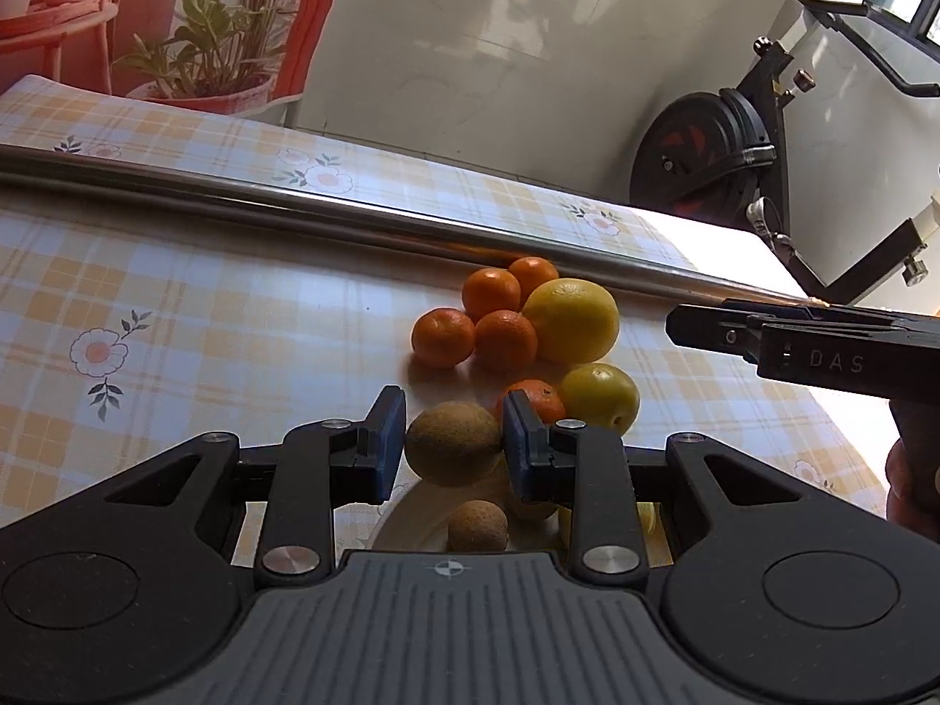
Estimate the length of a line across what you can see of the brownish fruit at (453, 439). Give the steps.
Actual size ~ 2.4 cm
Opposite edges: (453, 400), (453, 487)
Size in the image = 487 - 400 = 87 px
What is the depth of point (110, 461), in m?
0.192
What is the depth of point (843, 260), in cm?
107.8
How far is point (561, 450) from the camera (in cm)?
10.3
